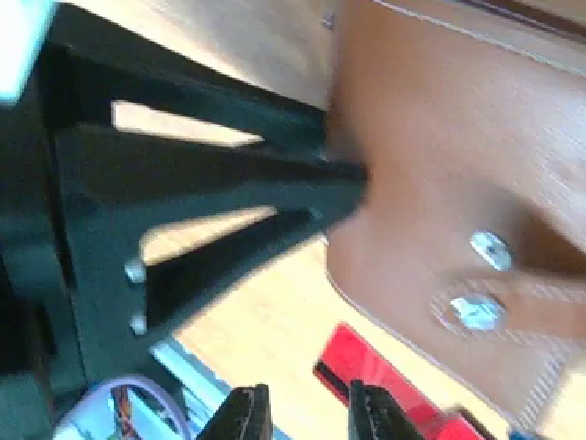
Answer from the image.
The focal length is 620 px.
The holder @ (514,157) appears at a camera distance of 12.0cm.
The spot at (138,25) appears at a camera distance of 21.9cm.
The spot at (433,135) appears at a camera distance of 13.1cm.
The spot at (159,108) appears at a camera distance of 14.8cm.
